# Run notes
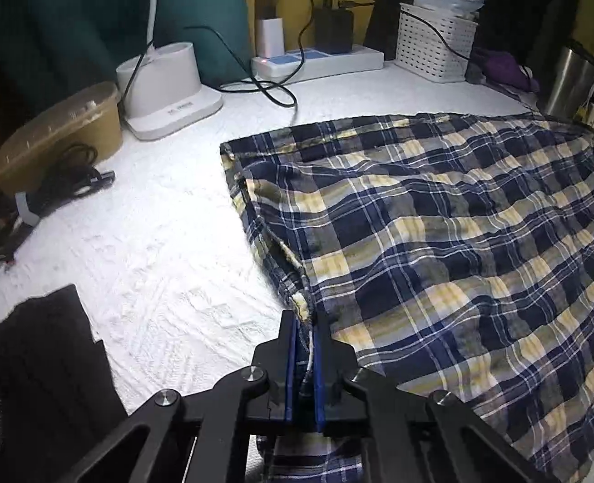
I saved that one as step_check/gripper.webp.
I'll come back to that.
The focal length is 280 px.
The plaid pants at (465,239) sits 0.142 metres from the camera.
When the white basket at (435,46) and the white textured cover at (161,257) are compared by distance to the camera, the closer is the white textured cover.
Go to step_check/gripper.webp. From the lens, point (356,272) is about 0.130 metres away.
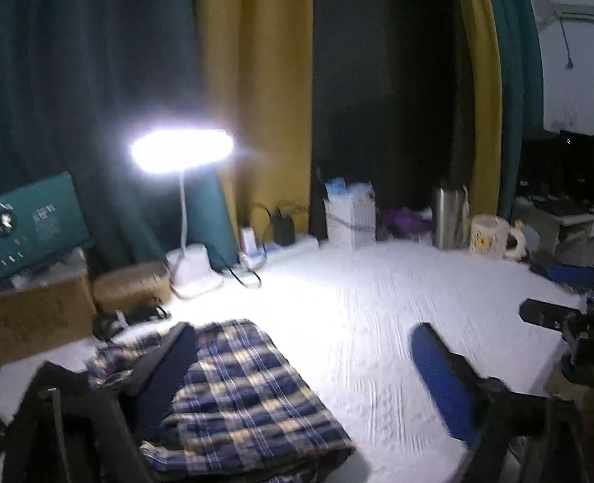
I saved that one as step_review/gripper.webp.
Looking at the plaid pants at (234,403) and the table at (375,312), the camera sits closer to the plaid pants.
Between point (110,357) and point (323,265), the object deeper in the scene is point (323,265).
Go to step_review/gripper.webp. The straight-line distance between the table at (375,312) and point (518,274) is 0.350 metres.
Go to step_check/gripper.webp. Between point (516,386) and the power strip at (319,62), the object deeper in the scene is the power strip at (319,62).
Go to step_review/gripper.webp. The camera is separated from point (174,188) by 0.494 metres.
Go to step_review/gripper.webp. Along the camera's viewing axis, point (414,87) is 0.795 metres out.
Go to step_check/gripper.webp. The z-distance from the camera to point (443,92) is 0.308 metres.
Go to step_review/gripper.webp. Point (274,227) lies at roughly 0.660 metres from the camera.
